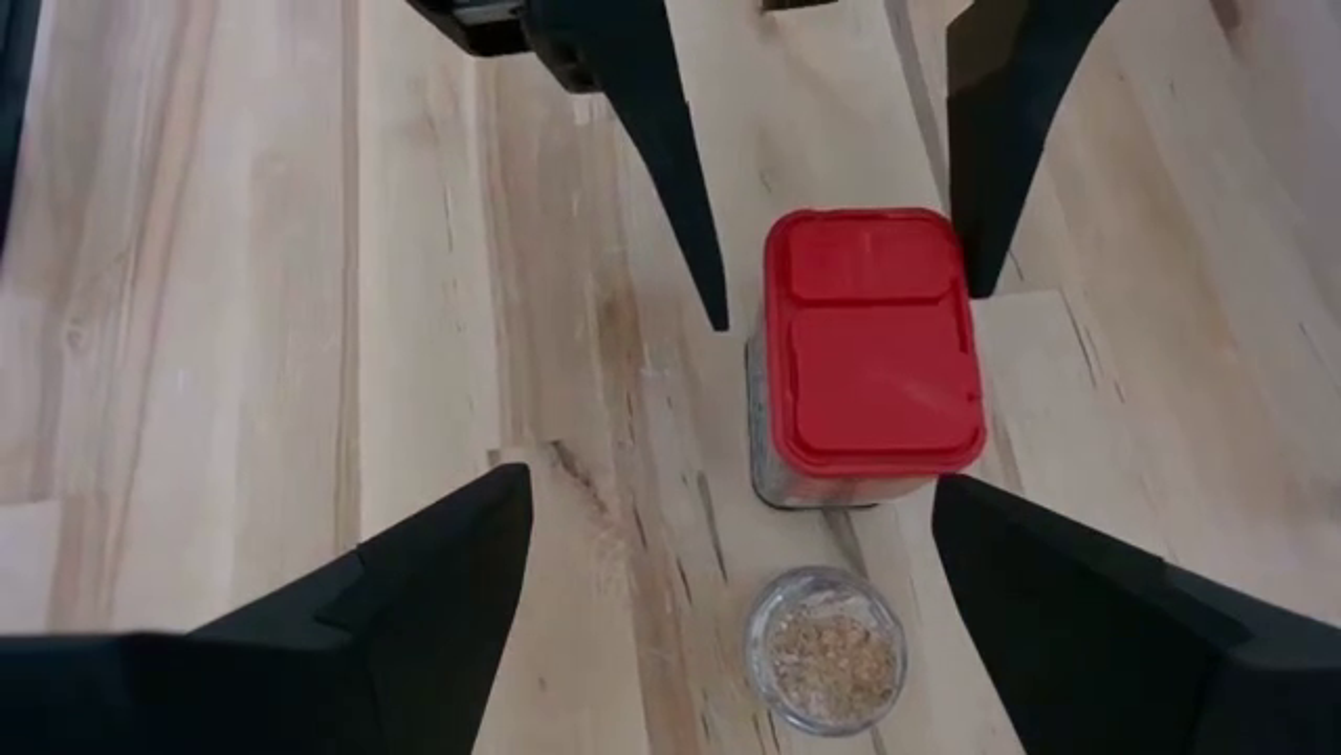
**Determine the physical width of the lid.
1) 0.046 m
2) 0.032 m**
1)

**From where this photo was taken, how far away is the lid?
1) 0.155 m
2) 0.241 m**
1)

